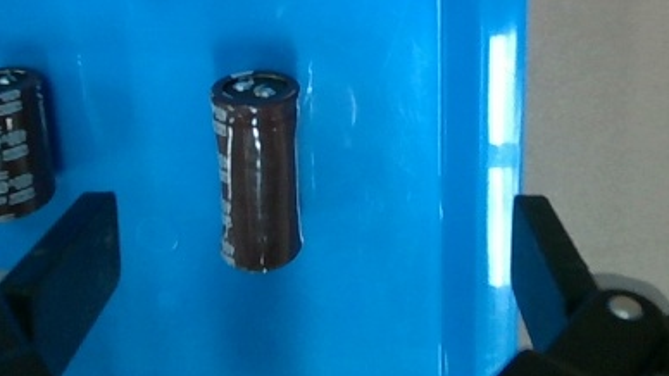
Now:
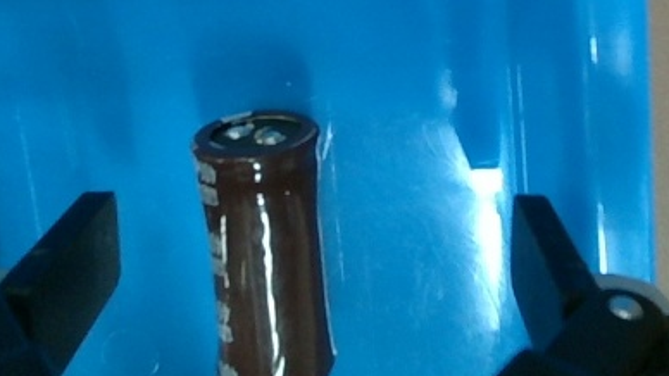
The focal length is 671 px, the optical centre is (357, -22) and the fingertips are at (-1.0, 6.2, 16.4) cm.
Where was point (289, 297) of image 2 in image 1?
[271, 201]
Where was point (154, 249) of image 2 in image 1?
[178, 162]
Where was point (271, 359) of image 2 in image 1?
[257, 241]
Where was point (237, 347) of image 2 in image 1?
[234, 231]
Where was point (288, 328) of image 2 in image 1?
[270, 221]
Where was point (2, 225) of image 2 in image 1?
[69, 140]
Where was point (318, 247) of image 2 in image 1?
[294, 169]
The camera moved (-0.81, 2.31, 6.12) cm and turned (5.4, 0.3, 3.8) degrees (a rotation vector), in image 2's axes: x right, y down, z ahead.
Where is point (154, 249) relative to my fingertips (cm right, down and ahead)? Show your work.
Match in image 1: (178, 162)
Lens distortion: small
Corrected for the turn = (178, 162) rotated by (-5.4, -0.3, -3.8) degrees = (184, 244)
Shift in x = 184 − 154 = 30 px
Pixels from centre = 184 − 357 = -173 px
Depth = (focal length × move right − pixels from centre × move ahead) ÷ shift = (671 × (-0.81) − (-173) × 6.12) ÷ 30 = (-543.51 − (-1058.76)) ÷ 30 = 515.25 ÷ 30 = 17.2 cm
Right of the camera = (x − centre x) × depth ÷ focal length = (154 − 357) × 17.2 ÷ 671 = -5.2 cm
Down from the camera = (y − centre y) × depth ÷ focal length = (249 − (-22)) × 17.2 ÷ 671 = 6.9 cm
Offset = (right, down, depth) − fingertips = (-5.2, 6.9, 17.2) − (-1.0, 6.2, 16.4) = (-4.2, 0.7, 0.8) cm
Would the fingertips close on that exact spot? maybe
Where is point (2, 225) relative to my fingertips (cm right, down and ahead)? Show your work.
Match in image 1: (69, 140)
Lens distortion: small
Corrected for the turn = (69, 140) rotated by (-5.4, -0.3, -3.8) degrees = (70, 229)
Shift in x = 70 − 2 = 68 px
Pixels from centre = 70 − 357 = -287 px
Depth = (focal length × move right − pixels from centre × move ahead) ÷ shift = (671 × (-0.81) − (-287) × 6.12) ÷ 68 = (-543.51 − (-1756.44)) ÷ 68 = 1212.93 ÷ 68 = 17.8 cm
Right of the camera ≈ -9.5 cm
Down from the camera ≈ 6.7 cm
Offset = (right, down, depth) − fingertips = (-9.5, 6.7, 17.8) − (-1.0, 6.2, 16.4) = (-8.5, 0.5, 1.4) cm
Would the fingertips close on that exact spot? no
